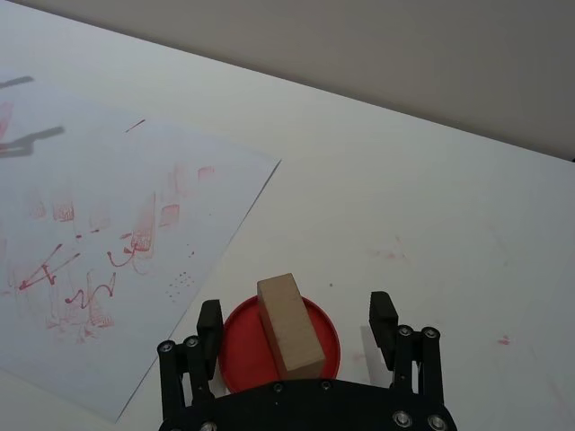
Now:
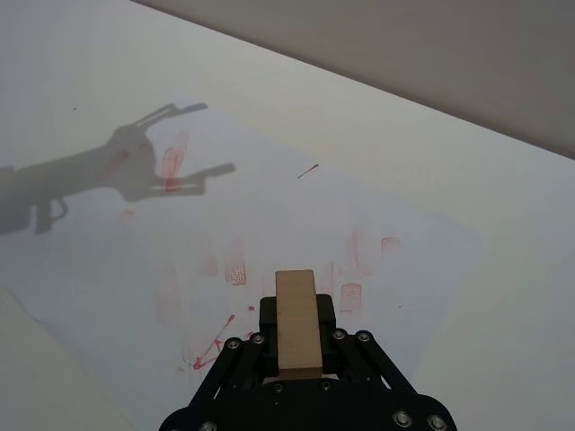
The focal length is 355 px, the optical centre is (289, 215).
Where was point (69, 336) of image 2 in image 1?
out of view
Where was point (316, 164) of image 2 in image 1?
[143, 120]
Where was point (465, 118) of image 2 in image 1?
[276, 77]
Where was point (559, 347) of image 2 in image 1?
[330, 223]
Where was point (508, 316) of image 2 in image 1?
[295, 209]
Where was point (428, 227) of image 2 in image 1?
[236, 156]
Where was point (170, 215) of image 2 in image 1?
out of view
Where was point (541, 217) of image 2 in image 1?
[324, 139]
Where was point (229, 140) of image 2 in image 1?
[57, 106]
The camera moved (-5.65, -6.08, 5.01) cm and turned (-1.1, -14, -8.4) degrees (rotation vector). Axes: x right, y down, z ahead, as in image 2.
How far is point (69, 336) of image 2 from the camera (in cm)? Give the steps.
In image 1: out of view, so can't triangulate
Estimated depth ≈ 20.5 cm
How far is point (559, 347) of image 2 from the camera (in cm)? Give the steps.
In image 1: (330, 223)
Lens distortion: small
Corrected for the turn = (330, 223) rotated by (1.1, 14, 8.4) degrees = (421, 229)
Disparity in x = 421 - 559 = -138 px
Pixels from centre = 421 - 289 = 132 px
Depth = (focal length · move right - pixels from centre · move ahead) / disparity = (355 · (-5.65) - 132 · 5.01) / (-138) = (-2005.75 - 661.32) / (-138) = -2667.07 / (-138) = 19.3 cm
